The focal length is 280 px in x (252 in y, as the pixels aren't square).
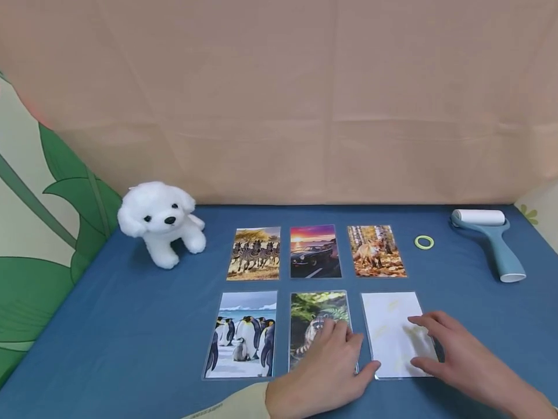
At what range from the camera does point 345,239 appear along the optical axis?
2.052 feet

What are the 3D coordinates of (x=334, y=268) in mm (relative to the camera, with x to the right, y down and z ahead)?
(116, 138, 569)

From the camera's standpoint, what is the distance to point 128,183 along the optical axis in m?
0.678

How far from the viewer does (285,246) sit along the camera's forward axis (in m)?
0.622

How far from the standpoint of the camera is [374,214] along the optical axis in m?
0.687

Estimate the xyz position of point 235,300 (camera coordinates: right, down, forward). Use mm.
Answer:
(-80, 189, 532)

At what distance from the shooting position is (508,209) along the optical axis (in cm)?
66.8

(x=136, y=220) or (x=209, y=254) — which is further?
(x=209, y=254)

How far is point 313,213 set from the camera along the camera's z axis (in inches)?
27.39

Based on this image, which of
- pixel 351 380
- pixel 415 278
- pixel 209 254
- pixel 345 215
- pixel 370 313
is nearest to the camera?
pixel 351 380

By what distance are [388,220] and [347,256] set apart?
16.8 cm

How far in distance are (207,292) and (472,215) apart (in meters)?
0.613

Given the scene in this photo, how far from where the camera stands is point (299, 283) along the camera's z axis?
0.548 metres

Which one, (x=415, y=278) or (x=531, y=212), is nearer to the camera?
(x=415, y=278)

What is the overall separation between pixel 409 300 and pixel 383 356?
0.128 metres

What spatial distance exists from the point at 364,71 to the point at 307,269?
1.371 feet

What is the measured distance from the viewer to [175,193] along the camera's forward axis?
54.3cm

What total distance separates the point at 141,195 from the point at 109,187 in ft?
0.843

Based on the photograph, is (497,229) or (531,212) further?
(531,212)

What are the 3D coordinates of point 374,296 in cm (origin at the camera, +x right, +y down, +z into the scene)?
(18.1, 18.4, 50.9)

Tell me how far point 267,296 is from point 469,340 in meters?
0.333

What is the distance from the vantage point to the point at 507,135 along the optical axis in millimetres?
485

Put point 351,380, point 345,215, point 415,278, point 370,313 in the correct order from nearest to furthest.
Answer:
point 351,380 → point 370,313 → point 415,278 → point 345,215
